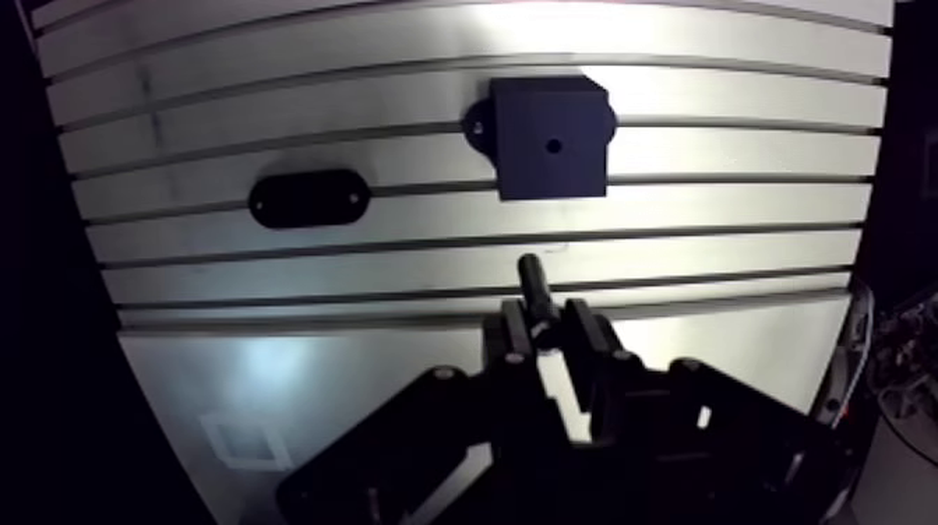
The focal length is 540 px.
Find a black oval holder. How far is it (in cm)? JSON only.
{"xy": [307, 197], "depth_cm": 42.0}
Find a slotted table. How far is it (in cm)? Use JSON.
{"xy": [725, 224], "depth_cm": 43.6}
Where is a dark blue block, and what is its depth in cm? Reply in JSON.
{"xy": [549, 137], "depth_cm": 33.7}
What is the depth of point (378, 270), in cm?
46.8
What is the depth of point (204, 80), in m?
0.39
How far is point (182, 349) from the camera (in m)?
0.50
